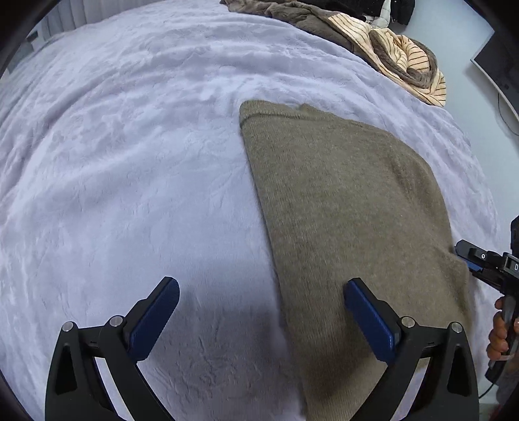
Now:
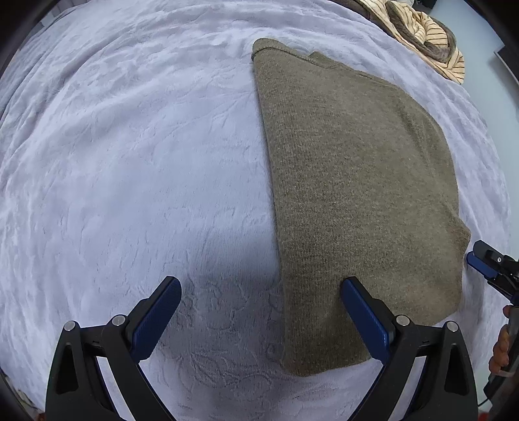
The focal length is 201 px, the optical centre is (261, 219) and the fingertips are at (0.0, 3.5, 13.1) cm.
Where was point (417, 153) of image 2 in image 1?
[407, 205]
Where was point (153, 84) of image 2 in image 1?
[140, 149]
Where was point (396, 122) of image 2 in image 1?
[387, 177]
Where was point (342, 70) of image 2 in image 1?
[333, 121]
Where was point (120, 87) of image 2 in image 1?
[106, 149]
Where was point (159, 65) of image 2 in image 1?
[145, 125]
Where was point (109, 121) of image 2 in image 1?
[98, 191]
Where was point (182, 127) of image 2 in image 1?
[178, 206]
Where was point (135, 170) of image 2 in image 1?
[133, 254]
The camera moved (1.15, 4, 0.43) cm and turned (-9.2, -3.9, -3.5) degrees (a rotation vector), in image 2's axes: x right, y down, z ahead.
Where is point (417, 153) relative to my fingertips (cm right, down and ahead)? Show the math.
Same point in image 1: (407, 205)
Lens distortion: too large to triangulate
Depth by eye ≈ 14.1 cm
Right of the camera ≈ 15.0 cm
Down from the camera ≈ -6.3 cm
From the fingertips = (right, down, depth) − fingertips = (15.0, -6.3, 14.1) − (0.0, 3.5, 13.1) = (15.0, -9.8, 1.0) cm
Would the fingertips close on that exact spot? no
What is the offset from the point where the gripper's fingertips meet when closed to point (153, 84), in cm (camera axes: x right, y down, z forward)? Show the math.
Same point in image 1: (140, 149)
Lens distortion: too large to triangulate
Depth by eye ≈ 14.8 cm
Right of the camera ≈ -11.0 cm
Down from the camera ≈ -13.9 cm
From the fingertips = (right, down, depth) − fingertips = (-11.0, -13.9, 14.8) − (0.0, 3.5, 13.1) = (-11.0, -17.4, 1.7) cm
Would the fingertips close on that exact spot? no
